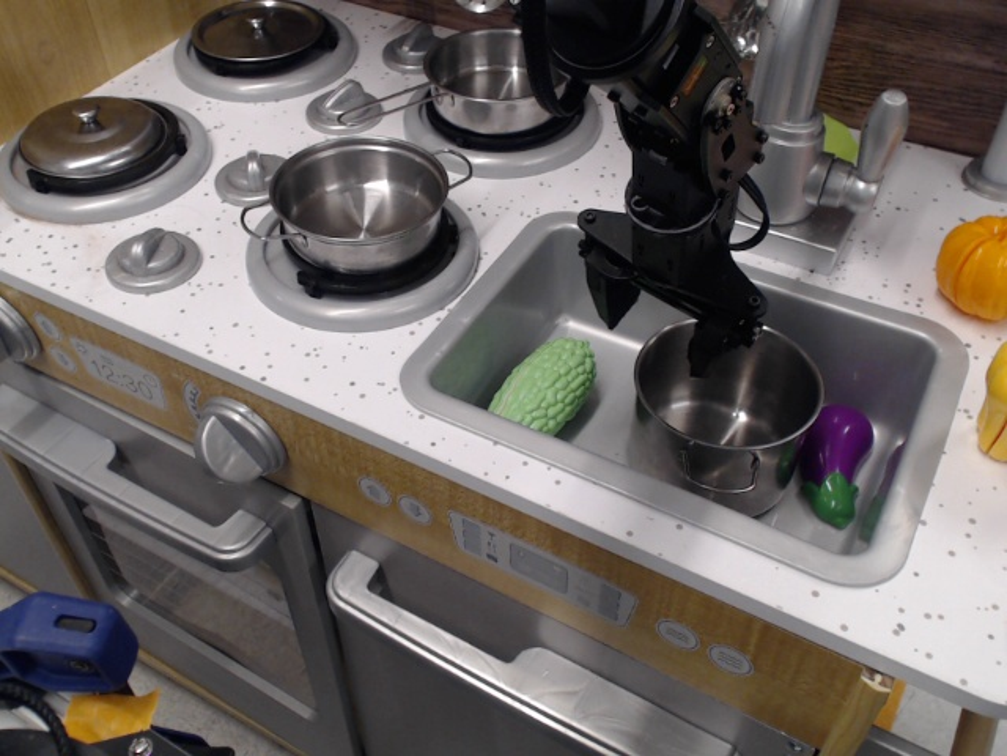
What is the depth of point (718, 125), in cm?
35.4
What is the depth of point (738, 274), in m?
0.445
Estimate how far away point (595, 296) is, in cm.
49.6
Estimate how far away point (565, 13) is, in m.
0.264
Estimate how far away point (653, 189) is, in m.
0.403
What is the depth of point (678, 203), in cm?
39.7
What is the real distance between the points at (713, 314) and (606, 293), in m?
0.059
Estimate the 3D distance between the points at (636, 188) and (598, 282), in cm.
8.0
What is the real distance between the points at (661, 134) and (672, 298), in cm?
10.0
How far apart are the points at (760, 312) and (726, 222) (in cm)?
4.7
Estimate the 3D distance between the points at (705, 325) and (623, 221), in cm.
6.6
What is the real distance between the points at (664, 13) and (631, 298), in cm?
24.0
